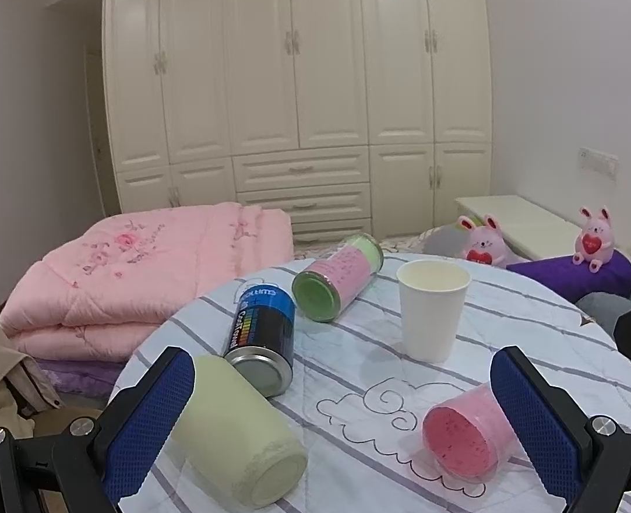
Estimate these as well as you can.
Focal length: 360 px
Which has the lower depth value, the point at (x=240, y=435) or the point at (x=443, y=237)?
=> point at (x=240, y=435)
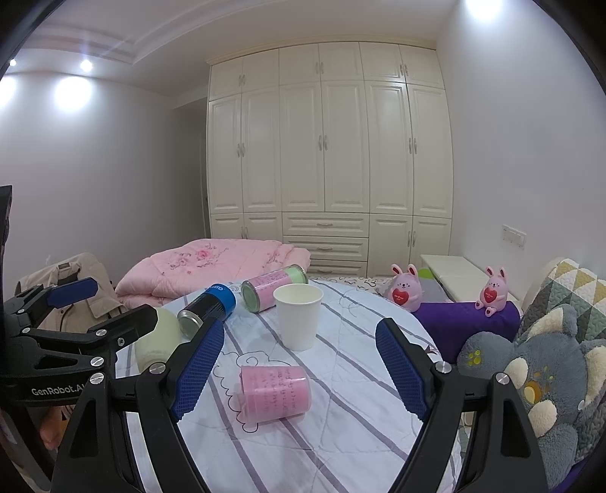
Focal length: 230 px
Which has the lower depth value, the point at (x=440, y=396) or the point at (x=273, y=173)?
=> point at (x=440, y=396)
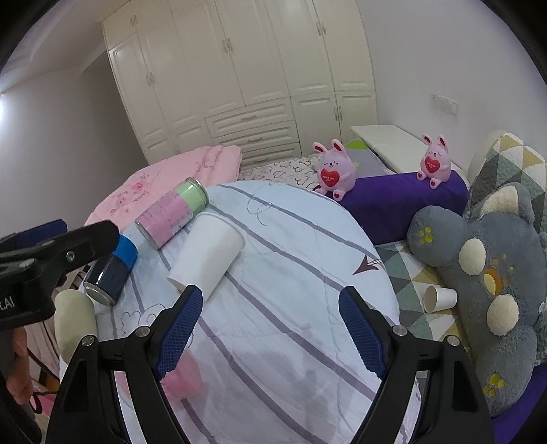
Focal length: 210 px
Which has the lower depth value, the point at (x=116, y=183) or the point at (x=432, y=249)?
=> point at (x=432, y=249)
